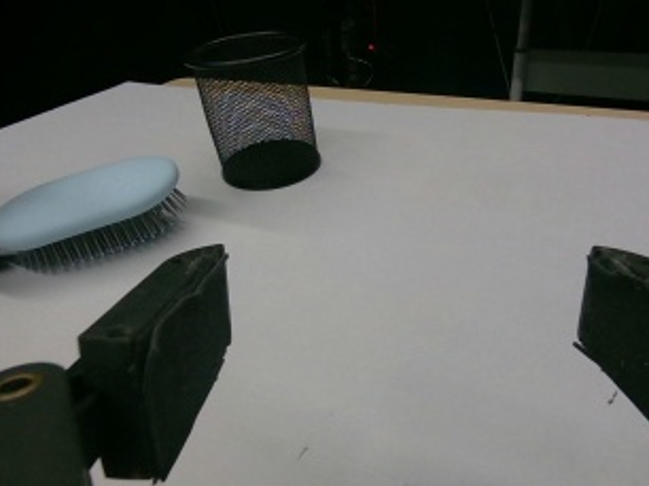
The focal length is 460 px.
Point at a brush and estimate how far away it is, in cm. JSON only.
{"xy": [100, 211], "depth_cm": 27.3}
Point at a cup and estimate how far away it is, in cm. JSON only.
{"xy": [247, 66], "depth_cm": 30.4}
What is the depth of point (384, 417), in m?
0.191
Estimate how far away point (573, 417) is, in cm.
18.5
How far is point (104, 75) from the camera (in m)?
1.249
